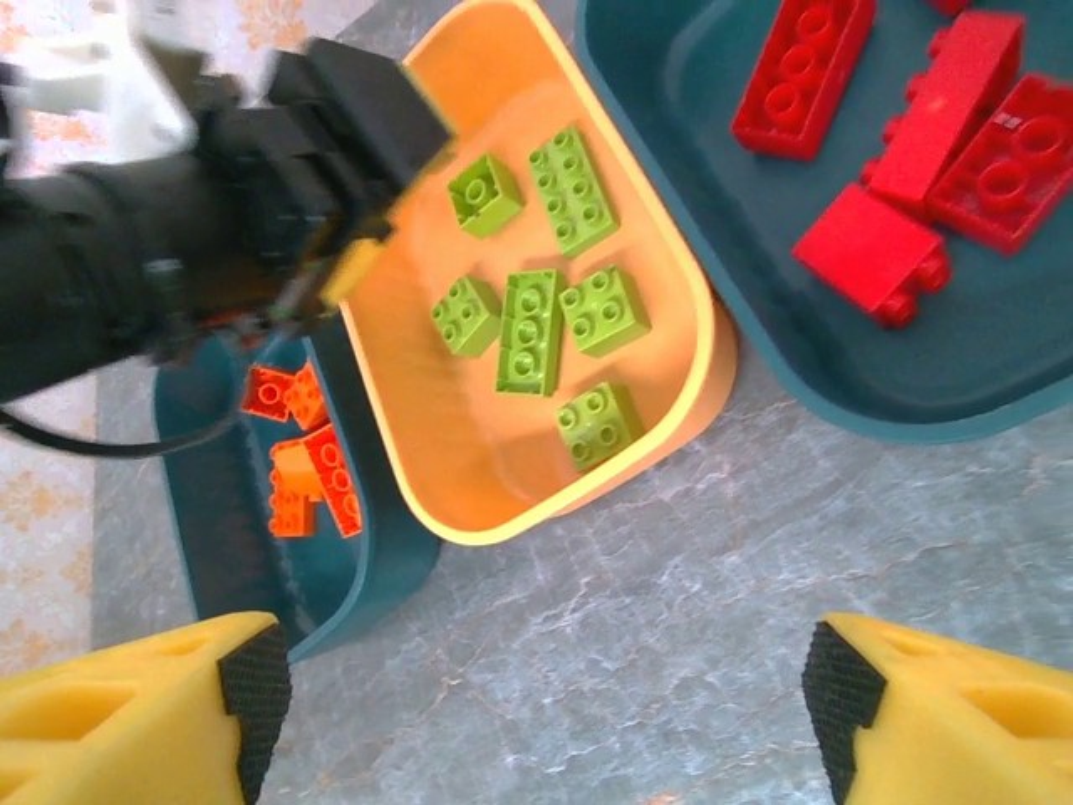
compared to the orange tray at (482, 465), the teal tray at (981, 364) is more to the right in this shot.
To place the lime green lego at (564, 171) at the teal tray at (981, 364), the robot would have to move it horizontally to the right in the image.
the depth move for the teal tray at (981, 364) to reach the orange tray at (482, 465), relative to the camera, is farther
